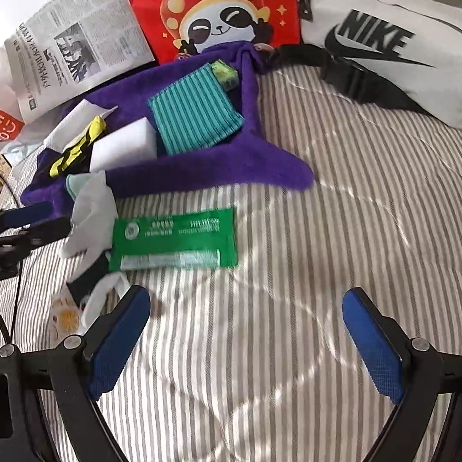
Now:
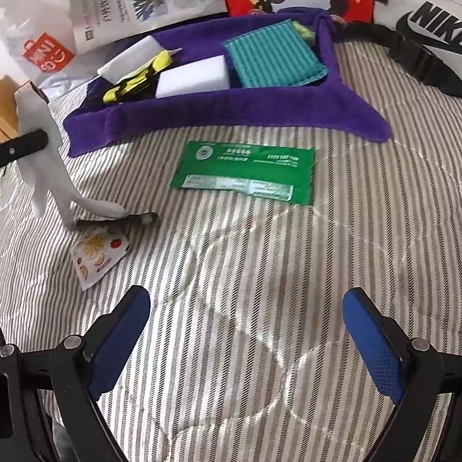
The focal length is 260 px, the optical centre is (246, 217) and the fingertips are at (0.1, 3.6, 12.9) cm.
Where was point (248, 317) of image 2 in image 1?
[184, 379]
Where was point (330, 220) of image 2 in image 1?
[249, 284]
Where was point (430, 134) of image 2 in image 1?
[363, 165]
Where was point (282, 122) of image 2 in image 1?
[205, 183]
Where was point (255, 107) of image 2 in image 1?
[176, 173]
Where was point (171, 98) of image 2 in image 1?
[103, 171]
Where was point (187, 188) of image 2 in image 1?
[123, 270]
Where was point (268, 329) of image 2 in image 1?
[201, 388]
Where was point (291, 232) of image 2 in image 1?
[214, 301]
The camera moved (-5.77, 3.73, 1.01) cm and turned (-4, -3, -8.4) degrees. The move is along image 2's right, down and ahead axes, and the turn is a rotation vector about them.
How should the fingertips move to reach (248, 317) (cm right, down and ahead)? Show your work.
Match in image 1: (184, 379)
Lens distortion: too large to triangulate
Depth ≈ 17.2 cm
Right of the camera ≈ 0.1 cm
Down from the camera ≈ 7.0 cm
From the fingertips = (right, down, depth) - fingertips = (0.1, 7.0, 17.2) - (0.1, 3.6, 12.9) = (0.0, 3.4, 4.3) cm
Between the fingers? no
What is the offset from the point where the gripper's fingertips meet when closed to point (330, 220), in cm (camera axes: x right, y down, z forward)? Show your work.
Match in image 1: (249, 284)
Lens distortion: small
Without the rotation = (249, 284) rotated by (4, 3, 8.4) degrees = (254, 266)
Parallax in x = 254 - 330 = -76 px
Pixels from centre = 254 - 246 = 8 px
Depth = (focal length × move right - pixels from centre × move ahead) / parallax = (260 × (-5.77) - 8 × 1.01) / (-76) = (-1500.2 - 8.08) / (-76) = -1508.28 / (-76) = 19.8 cm
Right of the camera ≈ 6.6 cm
Down from the camera ≈ 0.3 cm
From the fingertips = (right, down, depth) - fingertips = (6.6, 0.3, 19.8) - (0.1, 3.6, 12.9) = (6.5, -3.3, 6.9) cm
Between the fingers? no
